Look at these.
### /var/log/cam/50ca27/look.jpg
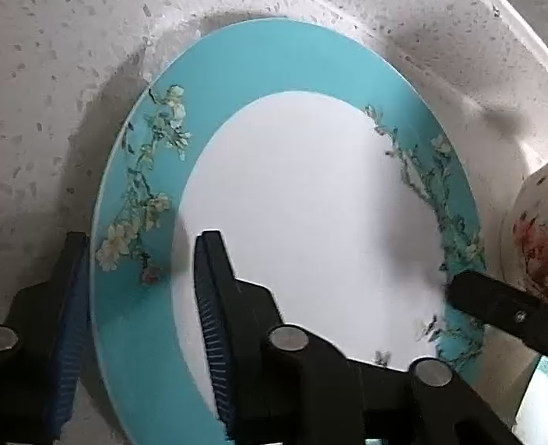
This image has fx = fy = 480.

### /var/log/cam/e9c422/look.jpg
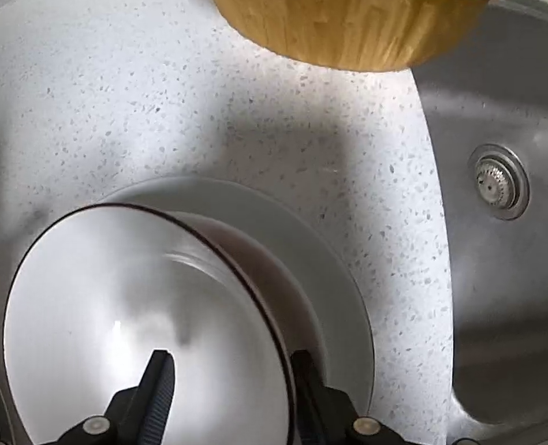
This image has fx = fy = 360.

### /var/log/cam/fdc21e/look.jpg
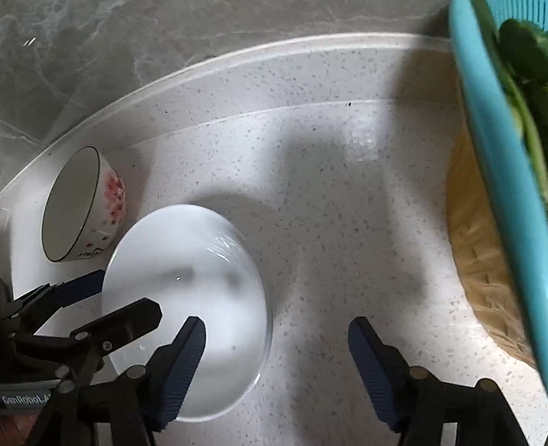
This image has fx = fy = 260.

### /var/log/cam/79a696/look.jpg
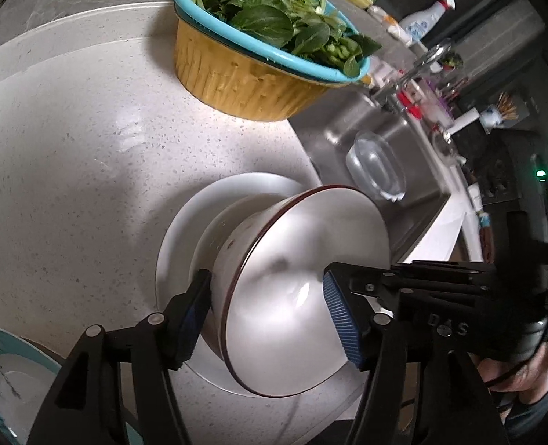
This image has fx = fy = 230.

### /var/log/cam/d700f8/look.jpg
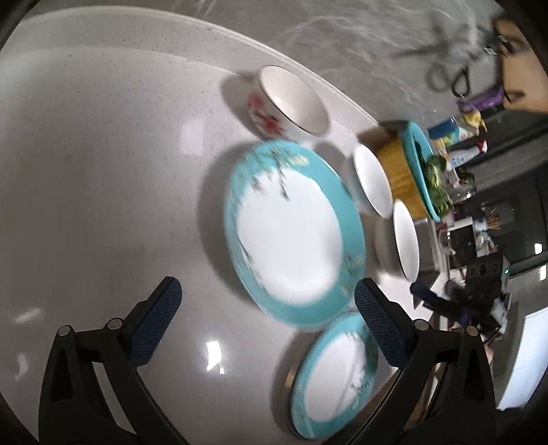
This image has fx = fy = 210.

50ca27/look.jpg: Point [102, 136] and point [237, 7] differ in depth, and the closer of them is point [102, 136].
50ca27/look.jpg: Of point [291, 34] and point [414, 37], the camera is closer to point [291, 34].
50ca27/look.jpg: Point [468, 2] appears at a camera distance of 242 millimetres.
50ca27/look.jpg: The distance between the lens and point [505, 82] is 317 millimetres.
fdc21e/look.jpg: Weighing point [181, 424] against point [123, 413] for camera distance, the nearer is point [123, 413].
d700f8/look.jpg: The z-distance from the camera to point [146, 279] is 148 millimetres.
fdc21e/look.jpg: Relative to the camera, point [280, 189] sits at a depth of 201 millimetres.
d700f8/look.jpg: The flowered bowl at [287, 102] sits 323 millimetres from the camera.
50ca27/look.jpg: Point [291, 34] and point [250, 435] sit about 143 millimetres from each other.
